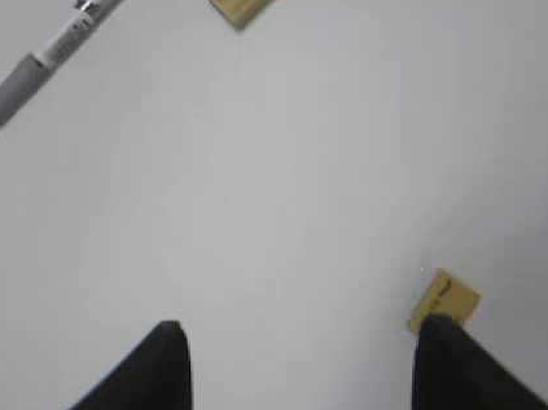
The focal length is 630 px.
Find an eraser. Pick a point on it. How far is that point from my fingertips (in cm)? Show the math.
Where the fingertips would meet: pixel (303, 365), depth ≈ 12.1 cm
Eraser: pixel (450, 296), depth ≈ 29.7 cm
Ahead = object depth − fingertip depth = 29.7 − 12.1 = 17.6 cm
Right of the fingertips ≈ 6.7 cm
Down from the fingertips ≈ 0.5 cm
Straight-line distance = √(ahead² + right² + down²) = √(17.6² + 6.7² + 0.5²) = 18.8 cm
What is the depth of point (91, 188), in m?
0.319
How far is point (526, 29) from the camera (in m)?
0.304
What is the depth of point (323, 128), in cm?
31.1
